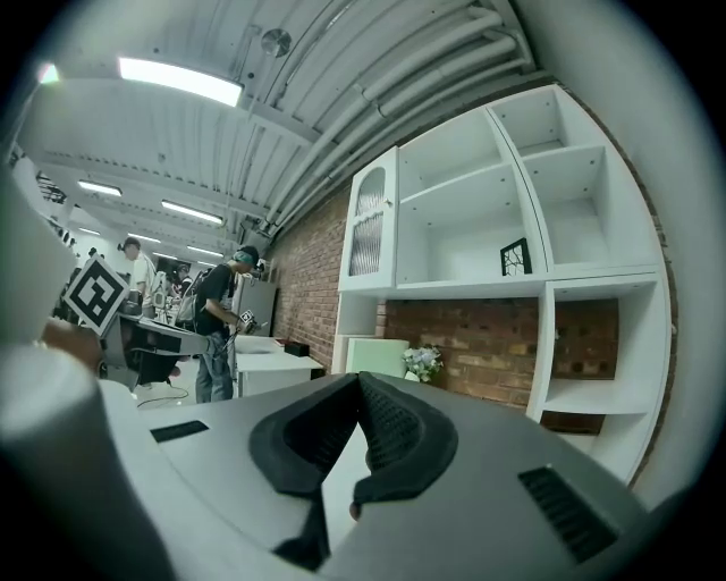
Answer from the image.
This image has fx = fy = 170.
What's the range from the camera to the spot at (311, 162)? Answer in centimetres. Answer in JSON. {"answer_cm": 139.7}
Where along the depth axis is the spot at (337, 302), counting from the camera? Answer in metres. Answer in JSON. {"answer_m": 1.295}
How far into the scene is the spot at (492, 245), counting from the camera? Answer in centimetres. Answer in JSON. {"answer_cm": 52.9}
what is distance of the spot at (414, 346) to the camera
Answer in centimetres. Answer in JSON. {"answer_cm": 76.5}
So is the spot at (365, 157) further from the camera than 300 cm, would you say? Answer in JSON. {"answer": false}
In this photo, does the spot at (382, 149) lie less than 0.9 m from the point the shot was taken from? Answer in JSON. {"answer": false}
